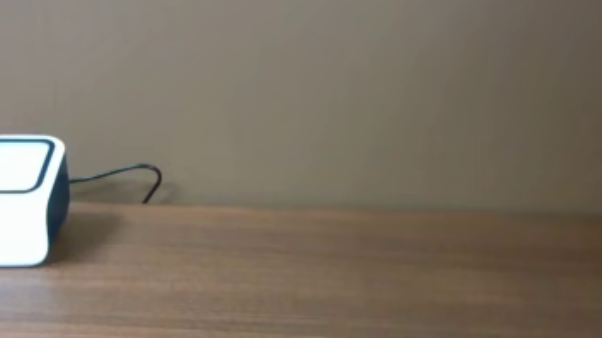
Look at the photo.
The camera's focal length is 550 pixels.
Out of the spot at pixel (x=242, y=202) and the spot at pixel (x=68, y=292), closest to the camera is the spot at pixel (x=68, y=292).
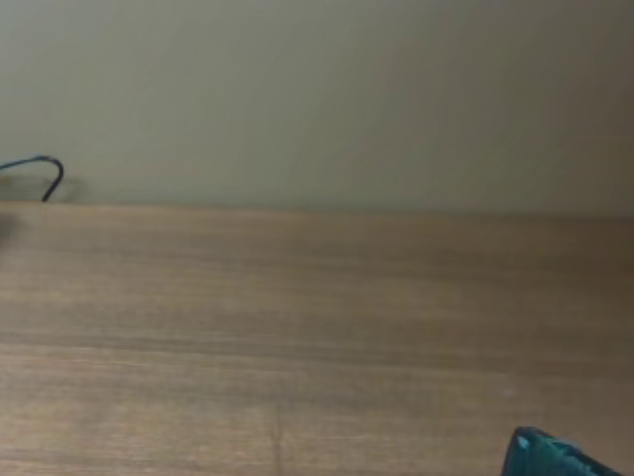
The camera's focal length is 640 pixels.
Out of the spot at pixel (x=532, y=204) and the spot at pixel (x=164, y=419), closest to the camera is the spot at pixel (x=164, y=419).
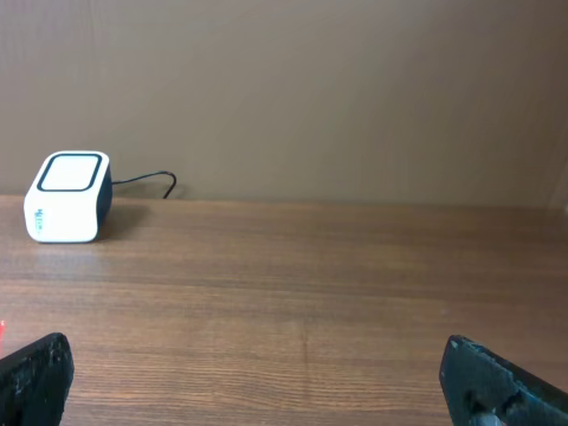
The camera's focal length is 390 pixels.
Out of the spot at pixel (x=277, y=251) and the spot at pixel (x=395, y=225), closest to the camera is the spot at pixel (x=277, y=251).
